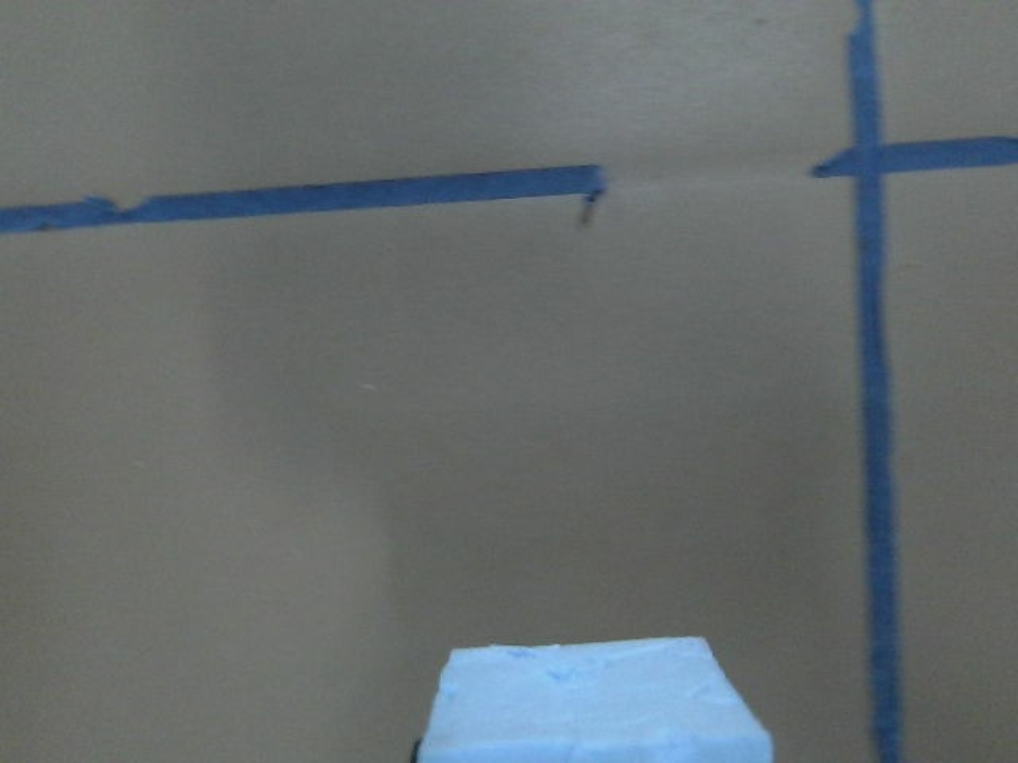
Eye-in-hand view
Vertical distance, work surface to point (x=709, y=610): 0.0 centimetres
